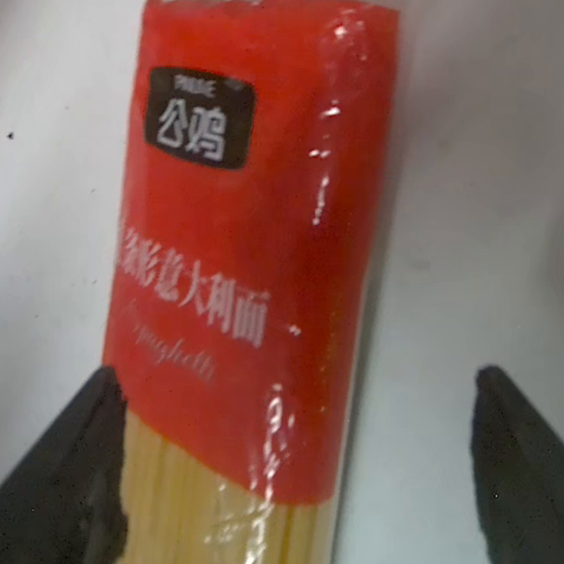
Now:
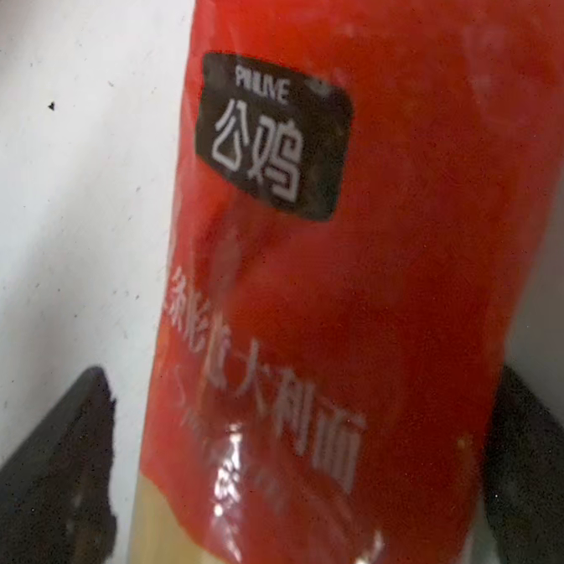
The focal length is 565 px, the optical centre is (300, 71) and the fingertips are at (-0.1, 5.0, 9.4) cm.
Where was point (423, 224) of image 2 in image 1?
[303, 164]
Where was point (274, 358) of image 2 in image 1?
[209, 269]
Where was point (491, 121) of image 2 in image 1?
[342, 100]
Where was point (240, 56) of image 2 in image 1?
[178, 68]
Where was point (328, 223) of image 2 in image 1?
[243, 171]
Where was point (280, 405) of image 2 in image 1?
[212, 302]
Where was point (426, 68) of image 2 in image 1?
[302, 68]
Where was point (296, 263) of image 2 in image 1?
[222, 201]
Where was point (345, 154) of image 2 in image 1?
[252, 126]
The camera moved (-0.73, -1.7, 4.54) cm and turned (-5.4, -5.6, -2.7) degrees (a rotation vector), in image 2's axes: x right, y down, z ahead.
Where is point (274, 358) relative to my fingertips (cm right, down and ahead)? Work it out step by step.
In image 1: (209, 269)
Lens distortion: small
With the camera's turn undone = (209, 269) rotated by (5.4, 5.6, 2.7) degrees = (259, 206)
Parallax in y = 206 - 358 = -152 px
Pixels from centre = 206 - 71 = 135 px
Depth = (focal length × move down - pixels from centre × move ahead) / parallax = (565 × (-1.7) - 135 × 4.54) / (-152) = (-960.5 - 612.9) / (-152) = -1573.4 / (-152) = 10.4 cm
Right of the camera ≈ -0.5 cm
Down from the camera ≈ 4.9 cm
Offset = (right, down, depth) - fingertips = (-0.5, 4.9, 10.4) - (-0.1, 5.0, 9.4) = (-0.4, -0.1, 1.0) cm
Between the fingers? maybe
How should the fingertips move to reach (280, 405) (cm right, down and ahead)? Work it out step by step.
In image 1: (212, 302)
Lens distortion: small
With the camera's turn undone = (212, 302) rotated by (5.4, 5.6, 2.7) degrees = (261, 237)
Parallax in y = 237 - 405 = -168 px
Pixels from centre = 237 - 71 = 166 px
Depth = (focal length × move down - pixels from centre × move ahead) / parallax = (565 × (-1.7) - 166 × 4.54) / (-168) = (-960.5 - 753.64) / (-168) = -1714.14 / (-168) = 10.2 cm
Right of the camera ≈ -0.4 cm
Down from the camera ≈ 5.6 cm
Offset = (right, down, depth) - fingertips = (-0.4, 5.6, 10.2) - (-0.1, 5.0, 9.4) = (-0.3, 0.6, 0.8) cm
Between the fingers? yes
